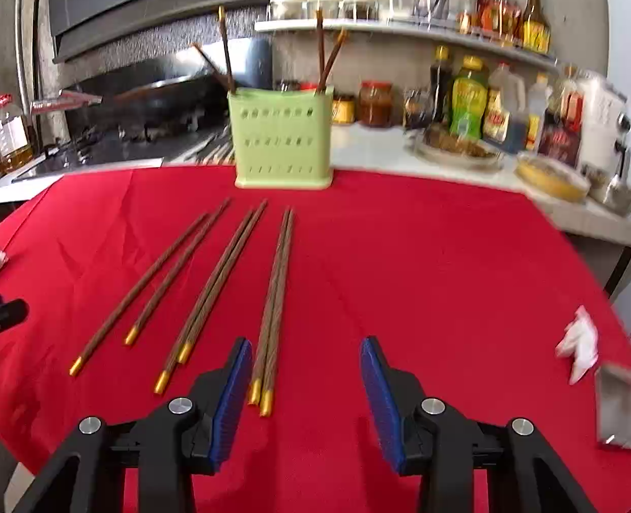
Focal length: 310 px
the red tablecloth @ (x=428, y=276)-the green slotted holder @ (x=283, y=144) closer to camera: the red tablecloth
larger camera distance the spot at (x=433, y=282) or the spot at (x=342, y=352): the spot at (x=433, y=282)
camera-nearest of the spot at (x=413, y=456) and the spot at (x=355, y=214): the spot at (x=413, y=456)
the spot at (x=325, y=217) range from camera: 367 mm
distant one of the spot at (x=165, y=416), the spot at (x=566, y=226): the spot at (x=566, y=226)
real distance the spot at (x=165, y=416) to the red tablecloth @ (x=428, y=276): 258 mm
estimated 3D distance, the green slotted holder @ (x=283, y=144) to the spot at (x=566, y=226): 561 mm
